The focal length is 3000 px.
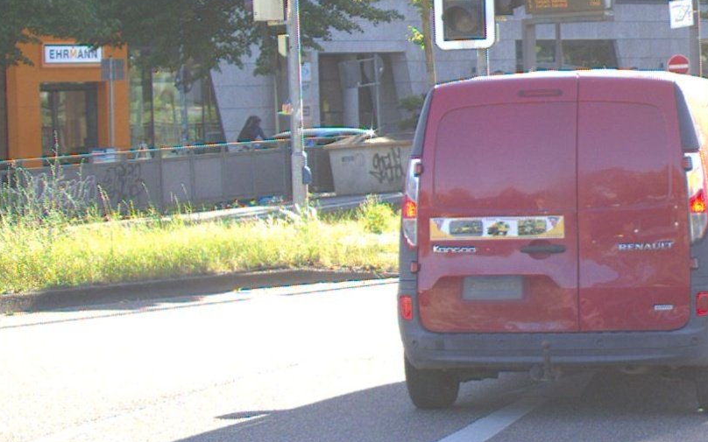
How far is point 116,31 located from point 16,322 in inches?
1710

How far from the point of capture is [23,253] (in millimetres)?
24681

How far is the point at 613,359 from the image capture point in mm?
14624

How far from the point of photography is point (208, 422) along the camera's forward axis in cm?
1543

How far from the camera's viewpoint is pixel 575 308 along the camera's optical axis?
14.7 m

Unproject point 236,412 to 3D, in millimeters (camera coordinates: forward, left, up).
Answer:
(15958, 622, -1008)

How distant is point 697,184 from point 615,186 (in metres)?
0.40

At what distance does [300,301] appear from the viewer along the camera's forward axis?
2396 centimetres

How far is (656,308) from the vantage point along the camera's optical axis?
1464 cm

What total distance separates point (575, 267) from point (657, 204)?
1.70 ft

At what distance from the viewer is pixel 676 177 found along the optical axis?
1464 cm

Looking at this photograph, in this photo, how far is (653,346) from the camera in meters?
14.6

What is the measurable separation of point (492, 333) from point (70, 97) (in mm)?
61946

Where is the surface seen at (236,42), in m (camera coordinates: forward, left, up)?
(67.35, 2.63, 3.98)

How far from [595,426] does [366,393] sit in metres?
2.10

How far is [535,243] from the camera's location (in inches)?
580

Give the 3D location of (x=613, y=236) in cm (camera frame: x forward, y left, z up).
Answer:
(1470, -128, -8)
